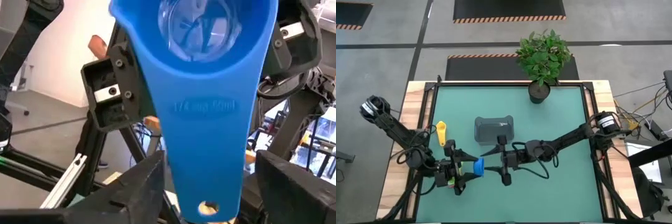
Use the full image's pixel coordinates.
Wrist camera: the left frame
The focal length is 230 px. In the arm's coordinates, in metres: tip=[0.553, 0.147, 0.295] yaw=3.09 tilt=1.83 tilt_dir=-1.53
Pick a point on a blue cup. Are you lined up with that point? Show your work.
Blue cup: pixel (196, 83)
Where the gripper would land if lowered straight down: (202, 200)
Gap right in the picture ≈ -0.021 m
Gap up in the picture ≈ -0.034 m (measured in the arm's xy plane; from this camera angle, the point appears above the landing spot)
Picture right, in the arm's axes = (cos(yaw), sin(yaw)) = (cos(3.09), sin(3.09)) = (-0.999, 0.052)
Picture up, in the arm's axes = (-sin(yaw), cos(yaw)) = (-0.052, -0.999)
Move = gap right × picture right + gap up × picture up = -0.021 × (-0.999, 0.052) + (-0.034) × (-0.052, -0.999) = (0.023, 0.033) m
New position = tip + move = (0.553, 0.147) + (0.023, 0.033) = (0.576, 0.180) m
Distance to move = √(0.023² + 0.033²) = 0.040 m
Lined up (within 0.02 m)? 0.040 ≥ 0.02, so no
